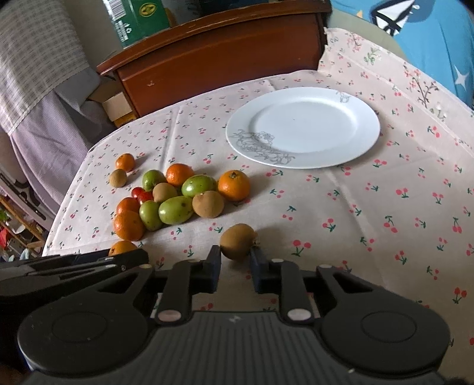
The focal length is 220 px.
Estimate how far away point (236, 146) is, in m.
0.256
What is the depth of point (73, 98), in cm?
46.3
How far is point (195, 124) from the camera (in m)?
0.357
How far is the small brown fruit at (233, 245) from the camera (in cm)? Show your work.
Physical size ≈ 2.8 cm
Endpoints: (227, 257), (245, 224)
Size in the image = √((245 - 227)² + (257 - 224)²) = 38 px
Distance from the camera = focal length × physical size / size in the image = 220 × 2.8 / 38 = 16.2 cm
